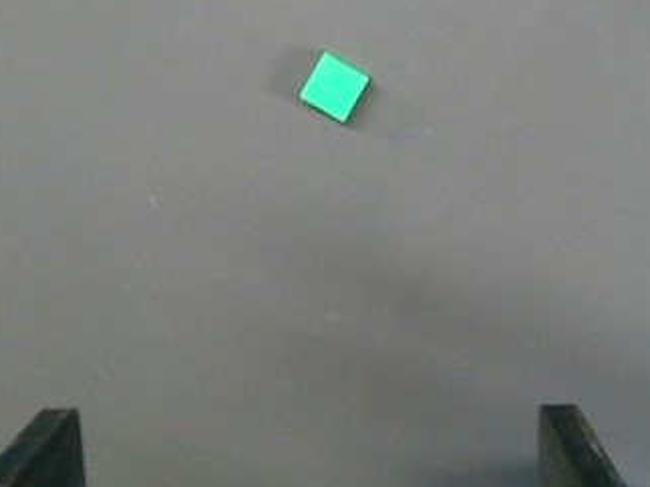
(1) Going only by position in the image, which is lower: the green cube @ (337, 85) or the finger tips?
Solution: the finger tips
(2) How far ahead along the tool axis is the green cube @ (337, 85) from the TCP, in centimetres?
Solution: 40.7 cm
